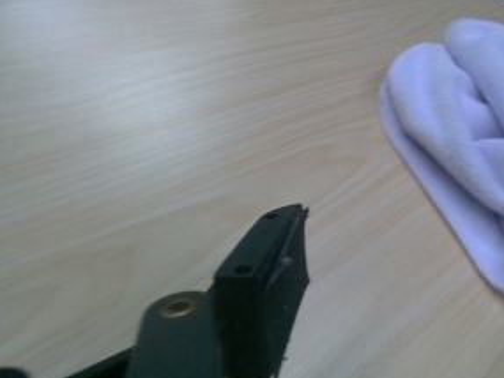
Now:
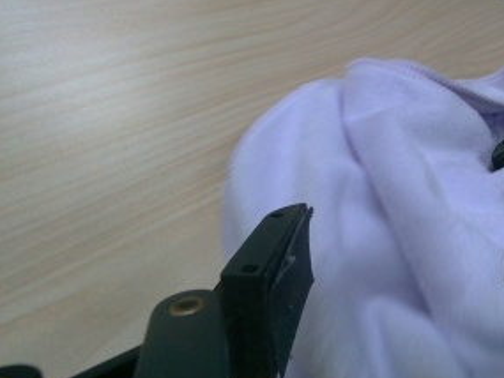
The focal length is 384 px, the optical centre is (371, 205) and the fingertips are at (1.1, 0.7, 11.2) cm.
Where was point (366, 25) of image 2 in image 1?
[412, 33]
